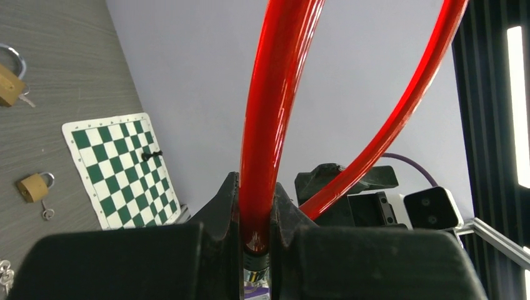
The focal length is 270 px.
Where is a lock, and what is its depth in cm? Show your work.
Location: (34, 187)
Opposite edges: (22, 194), (54, 178)
Size in pixels = √((54 − 22)² + (194 − 178)²) = 36 px
Real size ≈ 5.5 cm
Distance from the camera = focal length × real size / size in pixels = 270 × 5.5 / 36 = 41.2 cm
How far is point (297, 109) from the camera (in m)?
0.840
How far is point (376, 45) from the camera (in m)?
0.789
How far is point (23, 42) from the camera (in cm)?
47.0
